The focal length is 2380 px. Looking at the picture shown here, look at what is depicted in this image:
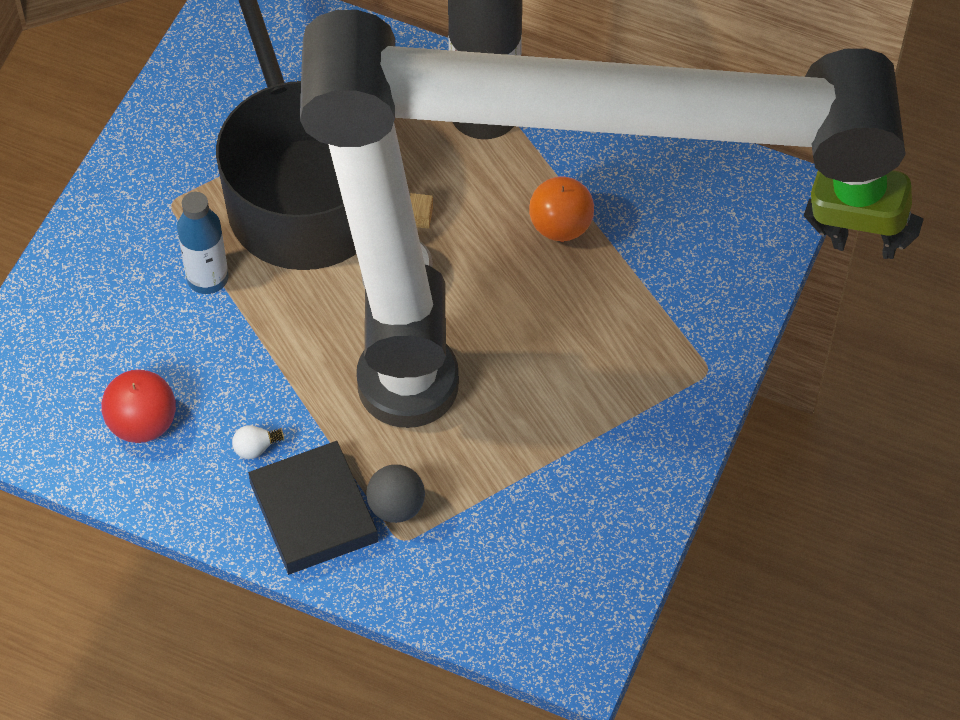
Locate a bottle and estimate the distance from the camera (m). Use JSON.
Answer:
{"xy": [202, 245], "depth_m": 2.752}

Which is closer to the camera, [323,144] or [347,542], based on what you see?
[347,542]

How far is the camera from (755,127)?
2303 millimetres

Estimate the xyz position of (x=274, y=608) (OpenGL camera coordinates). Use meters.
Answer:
(-0.297, -0.359, -3.440)

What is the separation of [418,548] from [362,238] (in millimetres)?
394

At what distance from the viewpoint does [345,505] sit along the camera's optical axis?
265.8 cm

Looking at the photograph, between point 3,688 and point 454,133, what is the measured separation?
3.504 ft

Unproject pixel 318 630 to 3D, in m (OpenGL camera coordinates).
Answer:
(-0.232, -0.389, -3.422)

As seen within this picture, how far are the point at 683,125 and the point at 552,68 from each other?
139 millimetres

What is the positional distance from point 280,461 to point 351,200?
40.4 centimetres

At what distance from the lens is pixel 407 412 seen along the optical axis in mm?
2714

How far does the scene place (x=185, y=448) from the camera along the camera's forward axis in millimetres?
2728

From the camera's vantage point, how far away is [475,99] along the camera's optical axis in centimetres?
226.7

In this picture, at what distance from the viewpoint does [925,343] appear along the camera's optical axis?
368.0 cm

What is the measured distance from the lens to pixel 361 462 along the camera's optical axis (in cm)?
271.8

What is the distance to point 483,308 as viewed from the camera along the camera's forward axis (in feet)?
9.280

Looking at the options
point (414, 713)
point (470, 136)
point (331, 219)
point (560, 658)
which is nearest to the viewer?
point (560, 658)

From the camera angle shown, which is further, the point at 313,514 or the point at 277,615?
the point at 277,615

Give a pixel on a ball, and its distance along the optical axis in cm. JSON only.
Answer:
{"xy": [395, 493], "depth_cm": 262.7}
